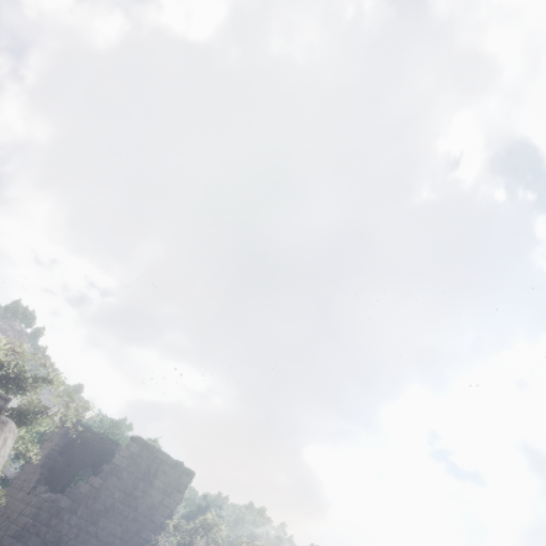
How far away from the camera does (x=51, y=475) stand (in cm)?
2783

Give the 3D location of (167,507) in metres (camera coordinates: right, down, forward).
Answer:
(-5.06, 12.21, 25.39)

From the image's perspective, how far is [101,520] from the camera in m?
23.5

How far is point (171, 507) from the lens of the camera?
83.6ft

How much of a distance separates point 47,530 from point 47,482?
19.3 ft

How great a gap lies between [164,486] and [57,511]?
4.90 metres

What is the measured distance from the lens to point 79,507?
23101 mm

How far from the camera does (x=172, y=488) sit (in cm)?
2581

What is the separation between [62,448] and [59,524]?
494cm

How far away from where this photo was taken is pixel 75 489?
23.1 meters

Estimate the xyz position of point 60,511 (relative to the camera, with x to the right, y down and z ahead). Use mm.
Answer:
(-8998, 10682, 22639)

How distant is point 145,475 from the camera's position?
2513 centimetres

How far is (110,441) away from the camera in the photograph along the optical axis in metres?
25.4

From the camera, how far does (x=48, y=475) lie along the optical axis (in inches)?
1000

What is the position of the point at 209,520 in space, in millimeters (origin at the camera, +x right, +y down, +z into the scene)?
(-2249, 9984, 19366)
